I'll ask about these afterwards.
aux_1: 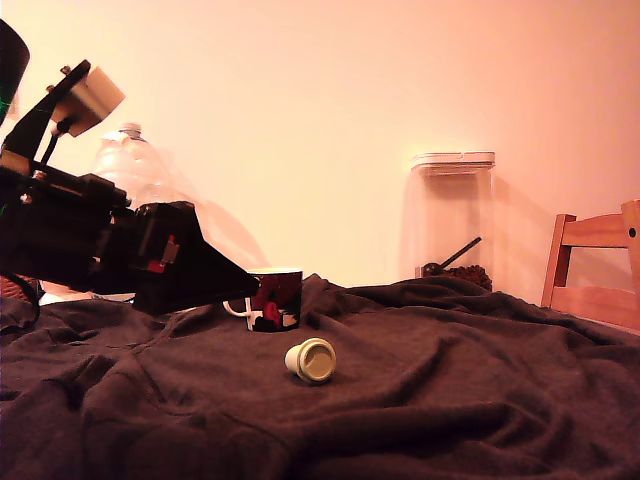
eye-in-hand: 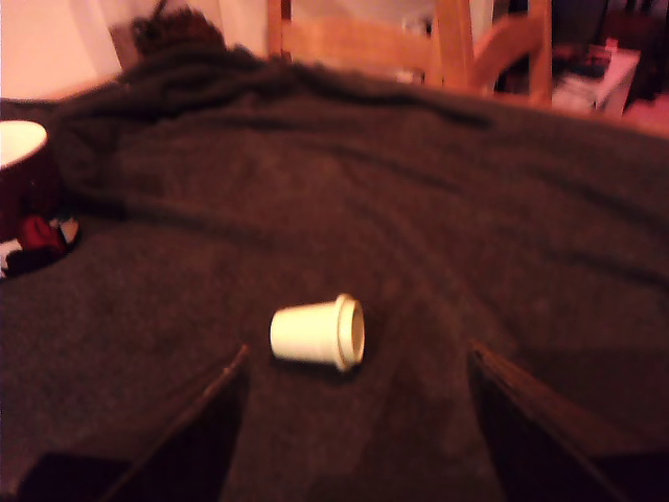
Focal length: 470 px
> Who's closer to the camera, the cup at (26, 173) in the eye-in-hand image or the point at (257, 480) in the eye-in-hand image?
point at (257, 480) in the eye-in-hand image
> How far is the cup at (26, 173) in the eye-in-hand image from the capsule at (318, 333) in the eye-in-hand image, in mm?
211
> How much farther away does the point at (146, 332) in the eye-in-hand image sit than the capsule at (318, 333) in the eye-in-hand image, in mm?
40
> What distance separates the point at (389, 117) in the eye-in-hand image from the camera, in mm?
483
